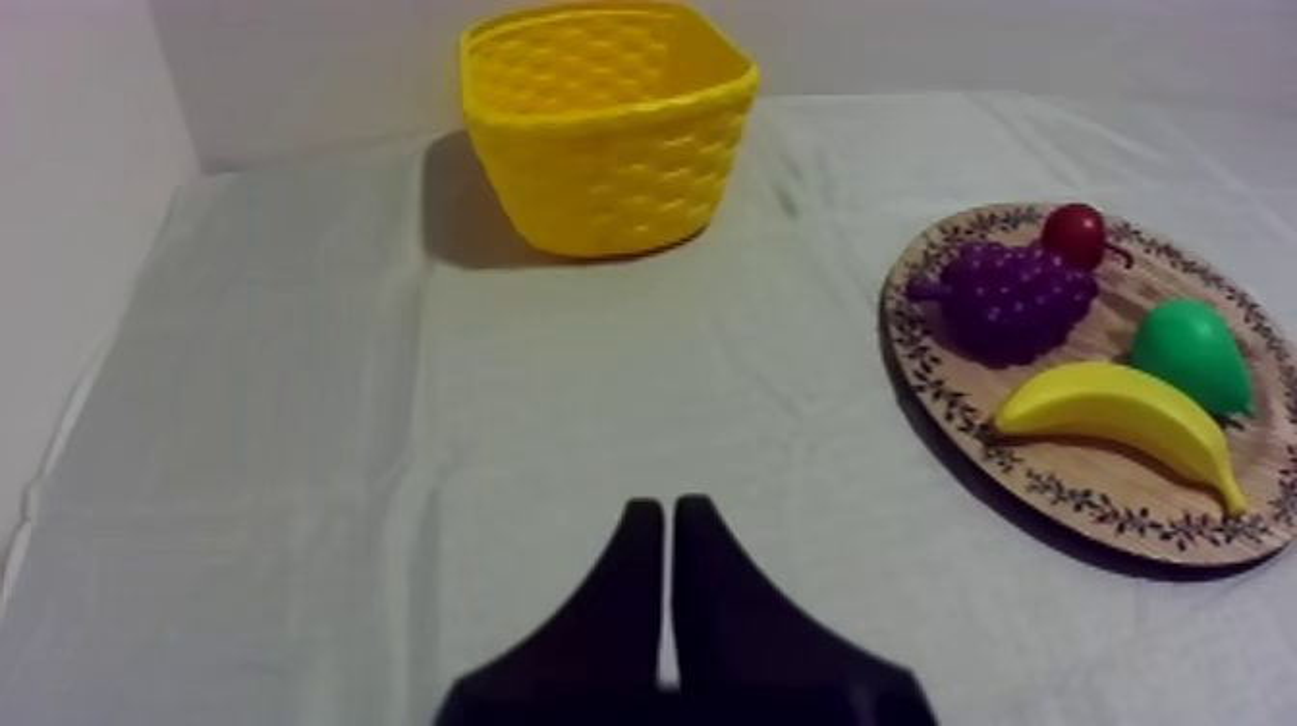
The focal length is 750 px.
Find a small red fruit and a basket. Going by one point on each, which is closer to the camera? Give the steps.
Small red fruit: at (1074, 238), depth ≈ 44.6 cm
Basket: at (610, 87), depth ≈ 62.1 cm
Compare the depths: 44.6 < 62.1
Closer: small red fruit
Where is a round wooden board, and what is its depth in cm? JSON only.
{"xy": [1091, 485], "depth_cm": 33.3}
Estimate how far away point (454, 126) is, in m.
0.66
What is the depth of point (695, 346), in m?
0.43
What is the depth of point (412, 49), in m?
0.61
